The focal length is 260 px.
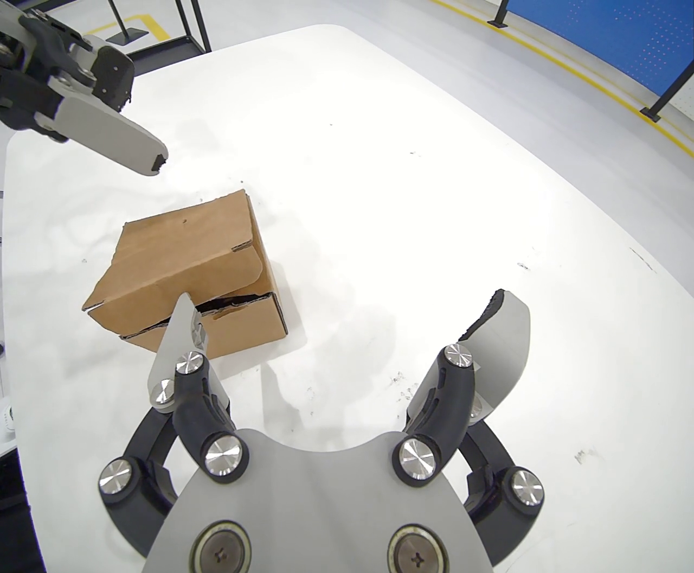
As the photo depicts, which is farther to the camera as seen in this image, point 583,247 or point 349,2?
point 349,2

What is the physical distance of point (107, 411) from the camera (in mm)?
194

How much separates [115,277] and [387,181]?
0.260m

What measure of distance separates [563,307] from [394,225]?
6.84 inches

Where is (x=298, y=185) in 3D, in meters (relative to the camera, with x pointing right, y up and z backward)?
(-0.037, 0.110, -0.289)

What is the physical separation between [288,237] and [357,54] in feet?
1.270

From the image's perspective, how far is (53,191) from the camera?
11.50 inches

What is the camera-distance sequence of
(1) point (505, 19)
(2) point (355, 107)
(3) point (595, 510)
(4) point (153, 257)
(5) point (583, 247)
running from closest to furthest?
(4) point (153, 257)
(3) point (595, 510)
(5) point (583, 247)
(2) point (355, 107)
(1) point (505, 19)

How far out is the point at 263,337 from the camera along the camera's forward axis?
0.195 m

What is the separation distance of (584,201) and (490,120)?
1.481 meters

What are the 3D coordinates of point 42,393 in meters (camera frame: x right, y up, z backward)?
(-0.231, -0.086, -0.198)

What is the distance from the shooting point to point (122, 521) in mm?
61

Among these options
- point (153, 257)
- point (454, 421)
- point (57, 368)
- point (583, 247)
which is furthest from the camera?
point (583, 247)

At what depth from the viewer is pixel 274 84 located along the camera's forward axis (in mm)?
378

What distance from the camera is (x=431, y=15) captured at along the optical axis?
196.2 cm

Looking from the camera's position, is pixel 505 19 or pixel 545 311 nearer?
pixel 545 311

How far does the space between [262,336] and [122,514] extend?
0.132 meters

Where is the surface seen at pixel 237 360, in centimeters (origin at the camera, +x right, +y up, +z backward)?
(-7.5, -6.0, -20.9)

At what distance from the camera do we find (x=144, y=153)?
133mm

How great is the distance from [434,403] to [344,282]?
0.169 meters

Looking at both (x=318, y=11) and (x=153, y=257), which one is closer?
(x=153, y=257)

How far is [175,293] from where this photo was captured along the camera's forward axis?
12.0 centimetres

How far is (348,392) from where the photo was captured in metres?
0.198
